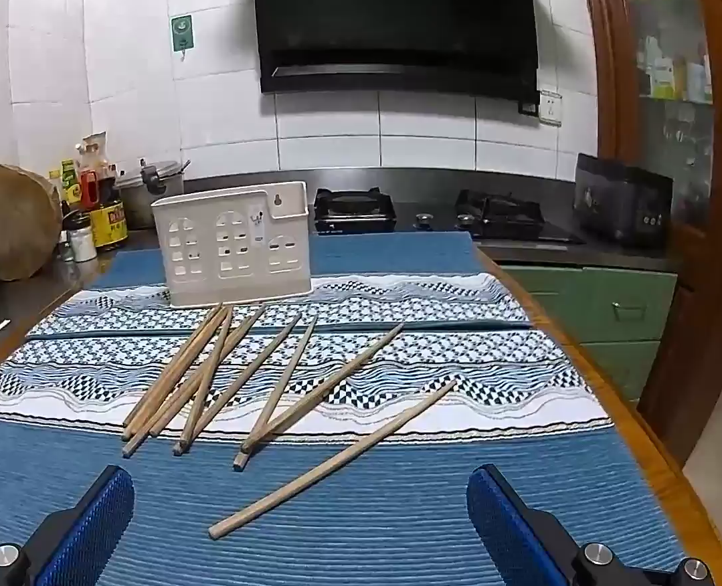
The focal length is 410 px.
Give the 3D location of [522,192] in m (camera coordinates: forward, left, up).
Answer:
(1.353, -0.576, 0.365)

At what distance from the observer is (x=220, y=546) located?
19.7cm

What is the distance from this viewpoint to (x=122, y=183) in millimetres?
1018

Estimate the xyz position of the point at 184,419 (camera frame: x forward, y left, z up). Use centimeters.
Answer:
(30.5, 14.5, -10.2)

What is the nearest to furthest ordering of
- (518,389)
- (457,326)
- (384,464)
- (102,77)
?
(384,464)
(518,389)
(457,326)
(102,77)

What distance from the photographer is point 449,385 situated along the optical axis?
1.137 ft

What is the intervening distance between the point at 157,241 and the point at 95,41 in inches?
34.04

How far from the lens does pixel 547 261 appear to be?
91.7cm

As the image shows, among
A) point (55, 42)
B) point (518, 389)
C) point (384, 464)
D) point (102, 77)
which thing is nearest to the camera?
point (384, 464)

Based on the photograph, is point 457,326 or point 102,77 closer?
point 457,326

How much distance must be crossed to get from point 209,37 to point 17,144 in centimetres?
68.3

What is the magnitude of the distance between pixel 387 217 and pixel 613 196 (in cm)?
65.4

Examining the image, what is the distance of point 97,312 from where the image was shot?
0.50 m

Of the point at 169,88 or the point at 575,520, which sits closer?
the point at 575,520

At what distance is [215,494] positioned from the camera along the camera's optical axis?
236 millimetres

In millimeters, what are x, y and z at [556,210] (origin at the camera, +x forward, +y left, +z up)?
(1315, -688, 305)

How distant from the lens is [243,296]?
0.52 metres

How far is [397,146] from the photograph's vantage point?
51.22 inches

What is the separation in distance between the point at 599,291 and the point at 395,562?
97.3cm

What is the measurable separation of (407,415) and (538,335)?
21.8 centimetres

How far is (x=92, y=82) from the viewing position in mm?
1087

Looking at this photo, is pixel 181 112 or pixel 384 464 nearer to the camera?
pixel 384 464

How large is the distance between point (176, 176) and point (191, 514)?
3.634 feet
